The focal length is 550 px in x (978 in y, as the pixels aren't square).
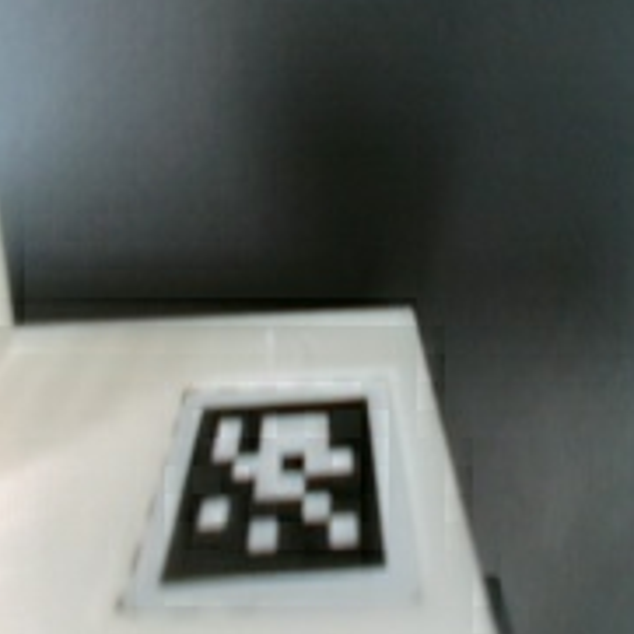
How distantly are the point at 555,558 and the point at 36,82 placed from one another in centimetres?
11.0

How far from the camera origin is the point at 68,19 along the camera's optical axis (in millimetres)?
97

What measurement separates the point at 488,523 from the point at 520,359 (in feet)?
0.067

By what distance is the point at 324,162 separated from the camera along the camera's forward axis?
9.9cm

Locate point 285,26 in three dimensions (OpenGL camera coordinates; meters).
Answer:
(-0.005, 0.028, -0.095)

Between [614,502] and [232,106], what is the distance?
85mm

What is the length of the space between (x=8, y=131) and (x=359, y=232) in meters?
0.063

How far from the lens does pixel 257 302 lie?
104 mm

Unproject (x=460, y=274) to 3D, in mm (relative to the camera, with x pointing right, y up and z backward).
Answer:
(27, 4, -101)

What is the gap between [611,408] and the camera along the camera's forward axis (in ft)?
0.342

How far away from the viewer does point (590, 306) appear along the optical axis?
101mm

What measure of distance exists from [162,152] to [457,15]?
0.174 ft

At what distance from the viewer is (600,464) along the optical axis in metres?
0.106

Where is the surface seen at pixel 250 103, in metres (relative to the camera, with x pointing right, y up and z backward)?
(-0.012, 0.021, -0.097)

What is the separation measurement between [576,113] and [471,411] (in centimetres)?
3.6

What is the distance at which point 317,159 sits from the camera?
99 mm

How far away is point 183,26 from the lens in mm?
96

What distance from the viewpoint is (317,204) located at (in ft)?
0.329
